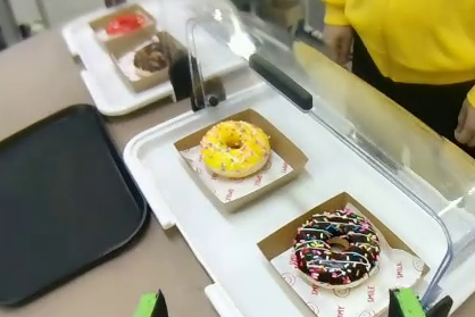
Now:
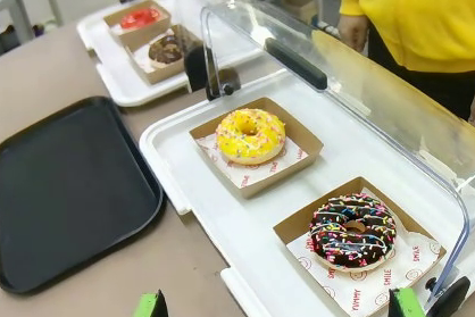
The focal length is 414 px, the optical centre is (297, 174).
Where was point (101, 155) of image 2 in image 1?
[85, 165]
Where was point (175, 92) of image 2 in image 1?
[160, 101]
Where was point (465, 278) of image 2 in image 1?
[448, 297]
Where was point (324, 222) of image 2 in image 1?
[308, 238]
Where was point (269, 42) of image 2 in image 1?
[254, 58]
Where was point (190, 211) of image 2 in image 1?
[174, 226]
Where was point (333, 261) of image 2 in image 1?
[317, 278]
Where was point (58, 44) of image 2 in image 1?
[43, 49]
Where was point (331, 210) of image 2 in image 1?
[315, 227]
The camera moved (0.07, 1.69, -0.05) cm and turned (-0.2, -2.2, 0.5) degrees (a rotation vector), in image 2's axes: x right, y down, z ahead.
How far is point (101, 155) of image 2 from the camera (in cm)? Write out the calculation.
Same point in image 1: (85, 165)
Lens distortion: too large to triangulate
Estimated depth ≈ 59.9 cm
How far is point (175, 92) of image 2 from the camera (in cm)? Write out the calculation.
Same point in image 1: (160, 101)
Lens distortion: too large to triangulate
Estimated depth ≈ 71.6 cm
